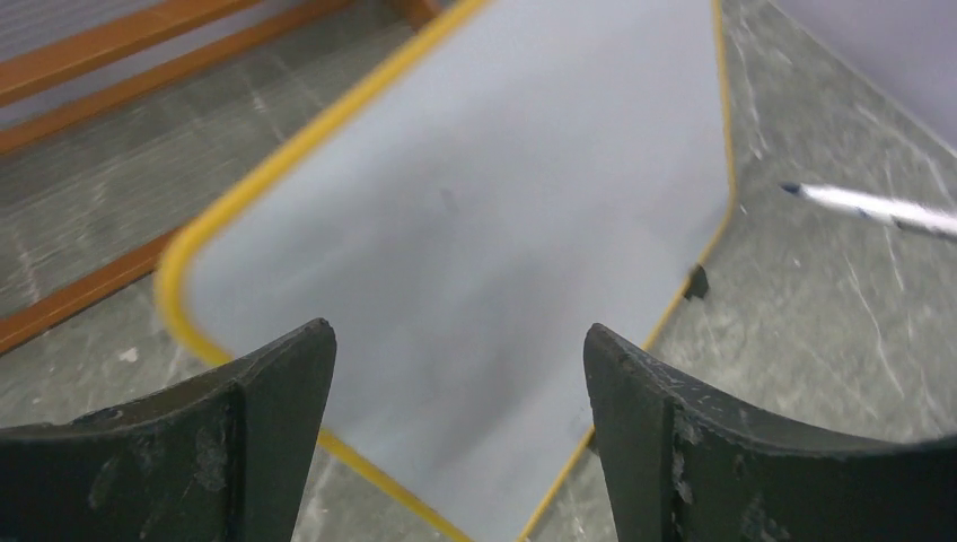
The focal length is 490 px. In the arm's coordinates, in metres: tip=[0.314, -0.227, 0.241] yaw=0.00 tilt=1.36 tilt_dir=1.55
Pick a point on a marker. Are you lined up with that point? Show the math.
Marker: pixel (898, 213)
Where the gripper would land if lowered straight down: (447, 396)
Gap right in the picture ≈ 0.157 m
Gap up in the picture ≈ 0.047 m
Picture right, in the arm's axes = (cos(yaw), sin(yaw)) = (cos(0.00), sin(0.00)) = (1.000, 0.000)
Picture up, in the arm's axes = (-sin(yaw), cos(yaw)) = (0.000, 1.000)
Move = gap right × picture right + gap up × picture up = 0.157 × (1.000, 0.000) + 0.047 × (0.000, 1.000) = (0.157, 0.047) m
Goal = tip + move = (0.314, -0.227) + (0.157, 0.047) = (0.471, -0.180) m
Length of the move = √(0.157² + 0.047²) = 0.164 m
Lined up (within 0.02 m)? 0.164 ≥ 0.02, so no
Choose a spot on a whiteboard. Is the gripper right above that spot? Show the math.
Whiteboard: pixel (486, 211)
Where the gripper would land if lowered straight down: (447, 396)
Gap right in the picture ≈ 0.013 m
Gap up in the picture ≈ 0.071 m
Picture right, in the arm's axes = (cos(yaw), sin(yaw)) = (cos(0.00), sin(0.00)) = (1.000, 0.000)
Picture up, in the arm's axes = (-sin(yaw), cos(yaw)) = (0.000, 1.000)
Move = gap right × picture right + gap up × picture up = 0.013 × (1.000, 0.000) + 0.071 × (0.000, 1.000) = (0.013, 0.071) m
Goal = tip + move = (0.314, -0.227) + (0.013, 0.071) = (0.327, -0.156) m
Length of the move = √(0.013² + 0.071²) = 0.072 m
Lined up (within 0.02 m)? 0.072 ≥ 0.02, so no
